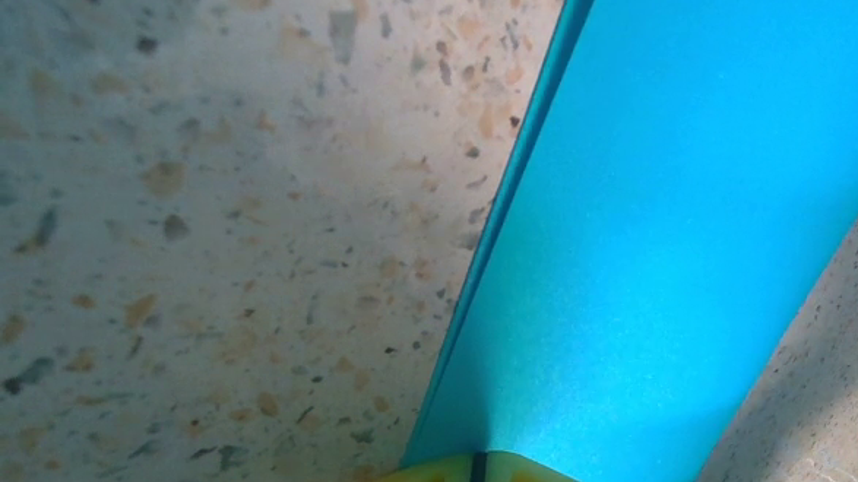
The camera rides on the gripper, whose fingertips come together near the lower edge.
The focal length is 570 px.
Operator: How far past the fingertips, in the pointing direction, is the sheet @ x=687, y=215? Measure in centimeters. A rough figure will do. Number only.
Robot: 2
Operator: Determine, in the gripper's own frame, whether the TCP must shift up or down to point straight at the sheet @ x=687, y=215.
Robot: up
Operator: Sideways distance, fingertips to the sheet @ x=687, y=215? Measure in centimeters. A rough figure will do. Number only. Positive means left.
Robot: -4
